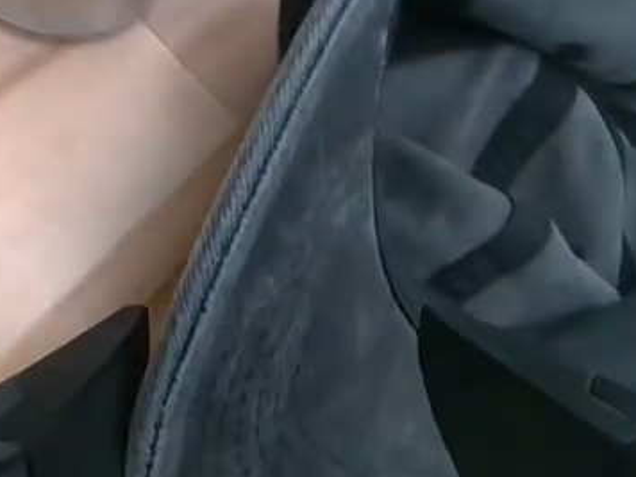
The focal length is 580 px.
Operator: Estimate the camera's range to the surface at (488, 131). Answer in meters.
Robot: 0.178
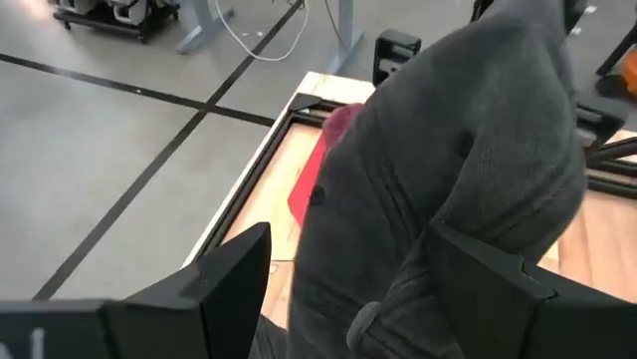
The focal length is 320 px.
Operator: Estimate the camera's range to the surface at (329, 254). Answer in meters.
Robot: 0.122
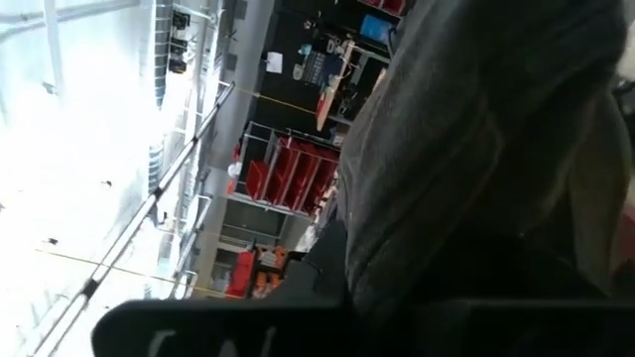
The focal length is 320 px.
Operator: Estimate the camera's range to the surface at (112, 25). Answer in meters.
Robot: 3.094
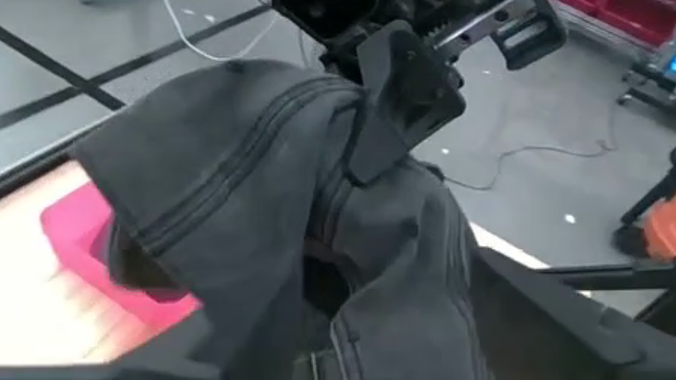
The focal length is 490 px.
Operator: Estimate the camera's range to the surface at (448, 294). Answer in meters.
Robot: 0.210
